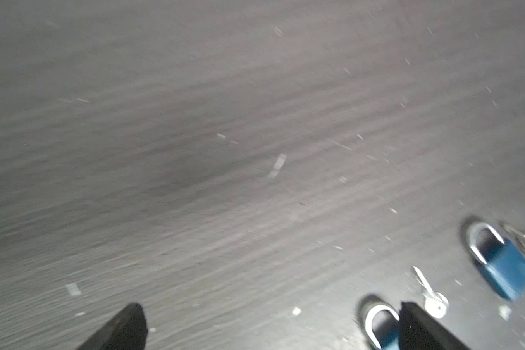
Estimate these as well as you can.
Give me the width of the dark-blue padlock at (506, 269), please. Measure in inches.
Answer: Probably around 1.5in.
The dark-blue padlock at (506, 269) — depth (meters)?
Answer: Somewhere near 0.227m.
